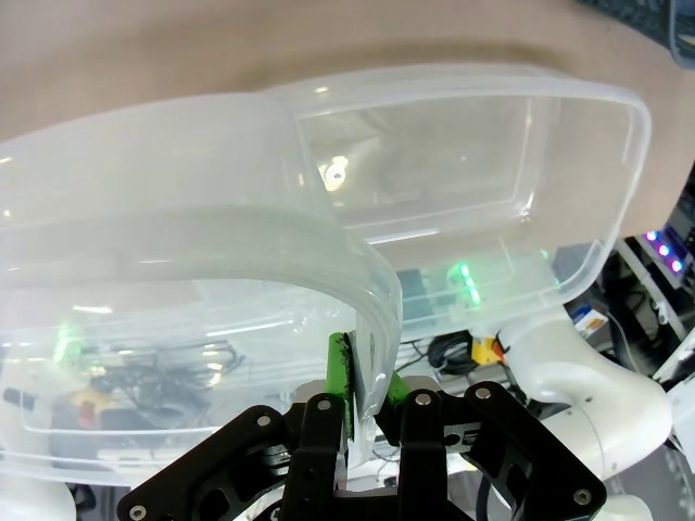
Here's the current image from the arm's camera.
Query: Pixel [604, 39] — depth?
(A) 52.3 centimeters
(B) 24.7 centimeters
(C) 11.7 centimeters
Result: (B) 24.7 centimeters
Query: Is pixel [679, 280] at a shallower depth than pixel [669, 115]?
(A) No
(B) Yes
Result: (A) No
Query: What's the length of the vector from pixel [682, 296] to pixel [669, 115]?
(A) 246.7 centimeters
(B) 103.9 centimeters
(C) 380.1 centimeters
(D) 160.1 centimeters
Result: (D) 160.1 centimeters
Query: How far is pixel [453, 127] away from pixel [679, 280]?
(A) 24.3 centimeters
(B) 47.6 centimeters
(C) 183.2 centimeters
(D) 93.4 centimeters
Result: (C) 183.2 centimeters
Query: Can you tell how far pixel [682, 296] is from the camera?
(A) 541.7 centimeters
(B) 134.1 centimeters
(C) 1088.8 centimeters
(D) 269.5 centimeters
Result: (B) 134.1 centimeters
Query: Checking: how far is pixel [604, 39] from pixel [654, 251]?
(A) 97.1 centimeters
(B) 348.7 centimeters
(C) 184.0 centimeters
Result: (C) 184.0 centimeters
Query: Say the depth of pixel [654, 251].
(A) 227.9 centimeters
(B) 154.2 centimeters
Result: (B) 154.2 centimeters
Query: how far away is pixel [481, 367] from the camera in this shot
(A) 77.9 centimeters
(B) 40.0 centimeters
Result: (A) 77.9 centimeters
